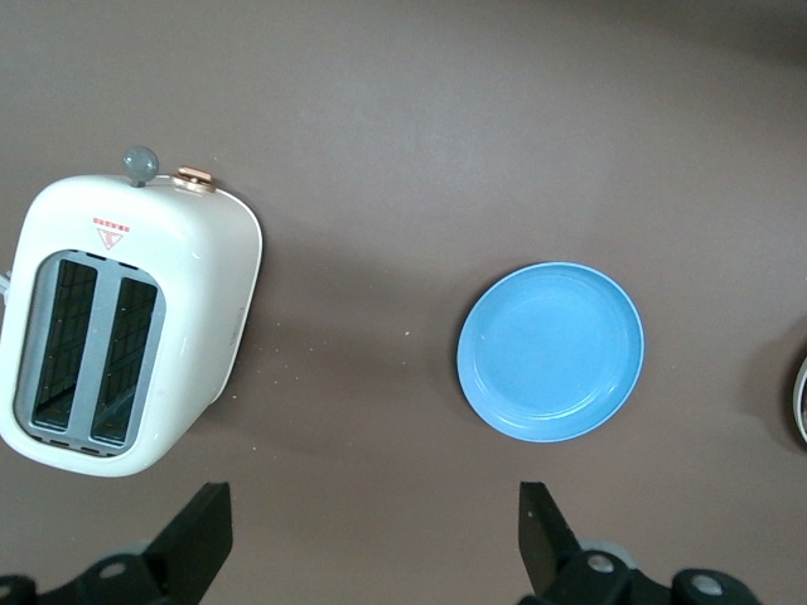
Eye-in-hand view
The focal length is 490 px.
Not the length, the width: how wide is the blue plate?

19.7cm

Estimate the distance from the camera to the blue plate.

53.0cm

